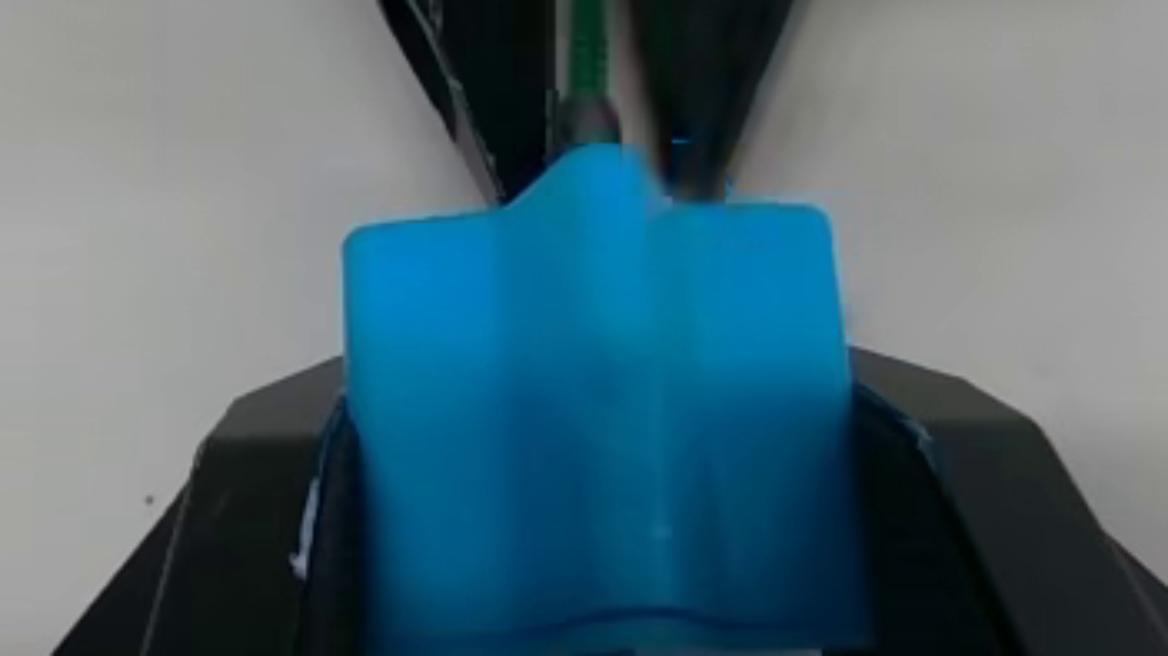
### Judging by the image, how wide do you think the light blue block is, in centimetres? Round it.
3

